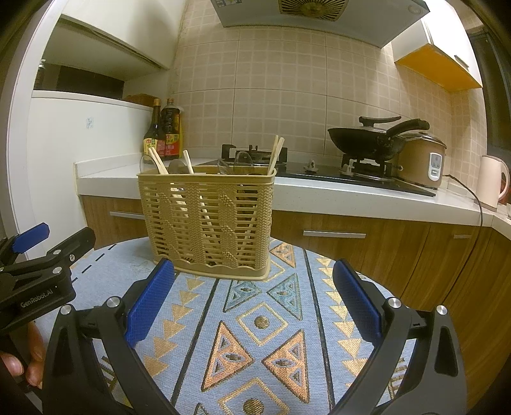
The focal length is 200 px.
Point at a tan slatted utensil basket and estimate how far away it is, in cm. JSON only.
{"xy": [207, 220], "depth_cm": 23.5}
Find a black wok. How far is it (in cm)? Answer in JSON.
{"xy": [370, 137], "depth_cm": 50.1}
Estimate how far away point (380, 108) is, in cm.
77.3
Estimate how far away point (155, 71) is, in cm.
76.7
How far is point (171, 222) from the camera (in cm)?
24.5
